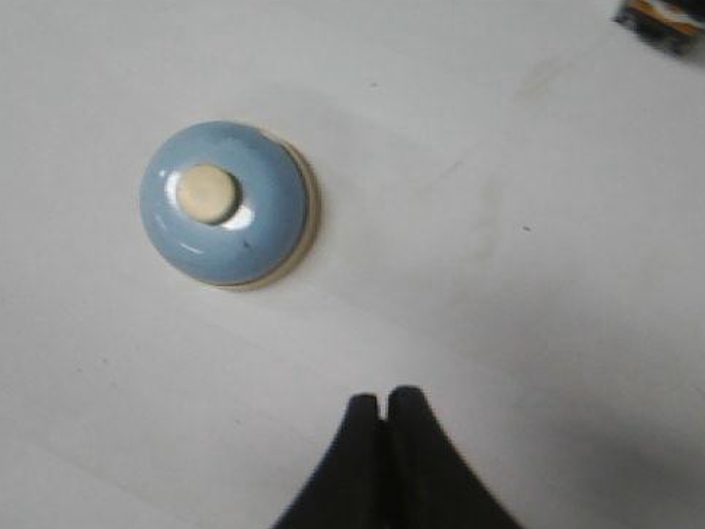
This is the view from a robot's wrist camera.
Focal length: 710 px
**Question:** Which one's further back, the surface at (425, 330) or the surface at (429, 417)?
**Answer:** the surface at (425, 330)

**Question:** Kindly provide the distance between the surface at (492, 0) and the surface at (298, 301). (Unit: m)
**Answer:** 0.139 m

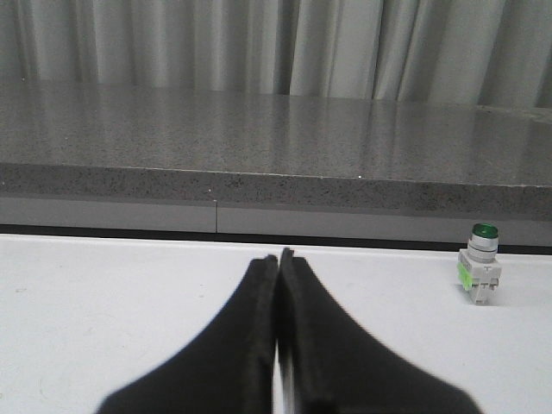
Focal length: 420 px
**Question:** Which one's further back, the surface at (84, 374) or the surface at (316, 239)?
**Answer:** the surface at (316, 239)

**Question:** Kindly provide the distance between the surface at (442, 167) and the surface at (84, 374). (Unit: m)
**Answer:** 0.469 m

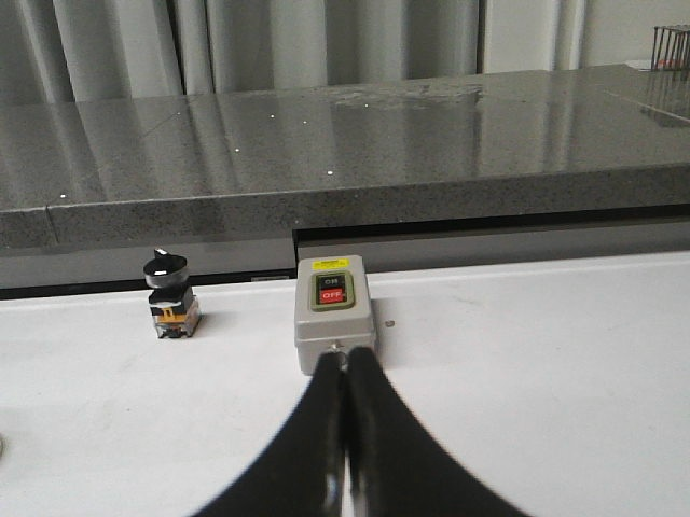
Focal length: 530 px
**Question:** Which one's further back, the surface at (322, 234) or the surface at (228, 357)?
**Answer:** the surface at (322, 234)

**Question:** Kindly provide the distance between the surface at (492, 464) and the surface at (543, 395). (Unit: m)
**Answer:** 0.075 m

